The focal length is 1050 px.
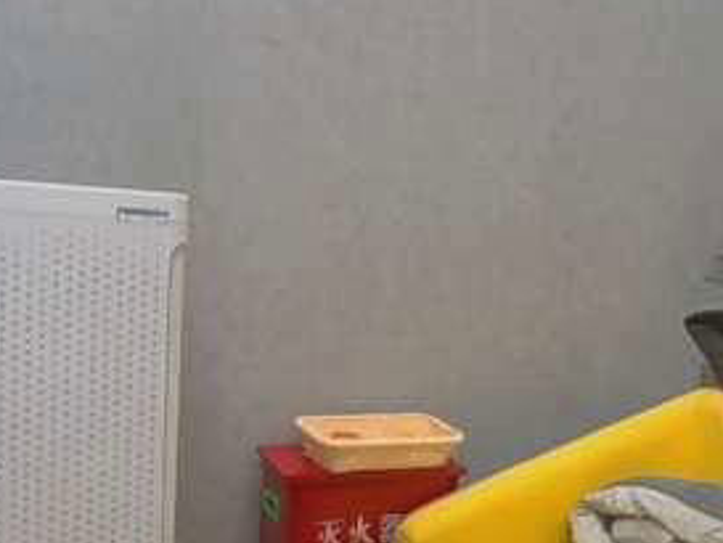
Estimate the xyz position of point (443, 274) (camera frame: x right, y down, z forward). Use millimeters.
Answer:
(169, 7, 2120)

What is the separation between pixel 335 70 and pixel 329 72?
1.2cm

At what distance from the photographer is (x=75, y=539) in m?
1.607

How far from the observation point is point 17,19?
72.11 inches

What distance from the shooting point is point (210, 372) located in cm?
196.8

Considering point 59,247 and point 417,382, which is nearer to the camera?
point 59,247

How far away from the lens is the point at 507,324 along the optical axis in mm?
2179

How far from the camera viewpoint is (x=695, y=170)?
2.321 metres

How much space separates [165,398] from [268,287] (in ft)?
1.338

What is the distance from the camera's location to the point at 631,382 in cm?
229.5

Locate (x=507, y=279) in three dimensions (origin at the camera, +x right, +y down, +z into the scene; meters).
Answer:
(0.305, 0.017, 2.172)

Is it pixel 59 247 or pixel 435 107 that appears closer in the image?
pixel 59 247

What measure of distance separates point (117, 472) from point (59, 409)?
129 mm

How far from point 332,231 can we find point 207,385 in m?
0.370

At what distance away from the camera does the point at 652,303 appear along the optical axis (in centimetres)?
230.3

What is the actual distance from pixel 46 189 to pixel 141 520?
51.2 centimetres

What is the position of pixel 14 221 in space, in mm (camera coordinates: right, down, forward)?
(-476, -66, 1553)

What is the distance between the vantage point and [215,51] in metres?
1.945

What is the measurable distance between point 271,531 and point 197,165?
2.206 ft

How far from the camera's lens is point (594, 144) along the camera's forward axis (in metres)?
2.224

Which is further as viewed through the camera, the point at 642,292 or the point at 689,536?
the point at 642,292
